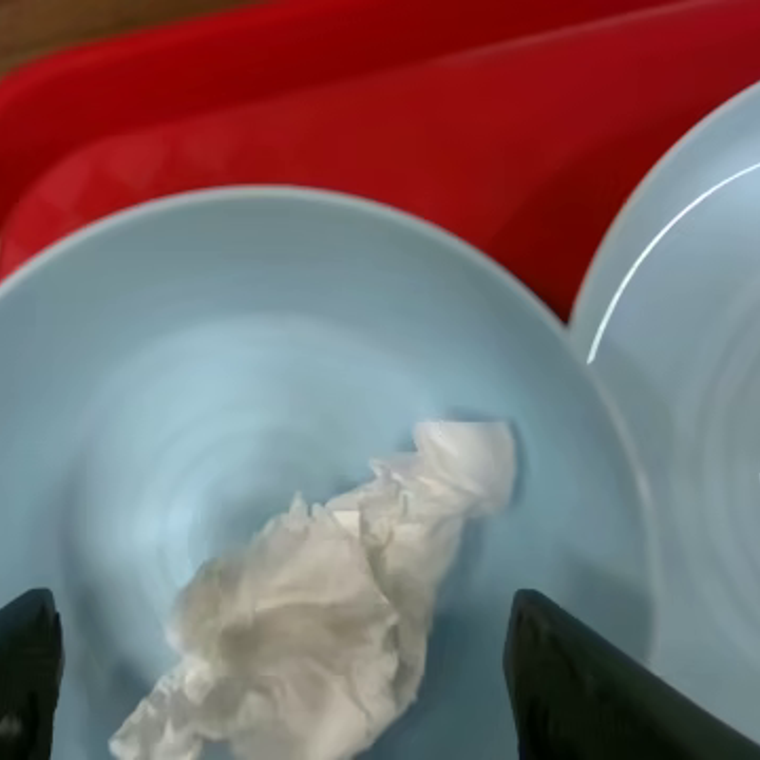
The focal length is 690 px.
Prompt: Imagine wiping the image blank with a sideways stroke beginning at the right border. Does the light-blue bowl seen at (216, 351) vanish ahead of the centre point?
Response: No

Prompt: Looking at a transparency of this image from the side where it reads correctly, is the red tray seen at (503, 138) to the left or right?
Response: Right

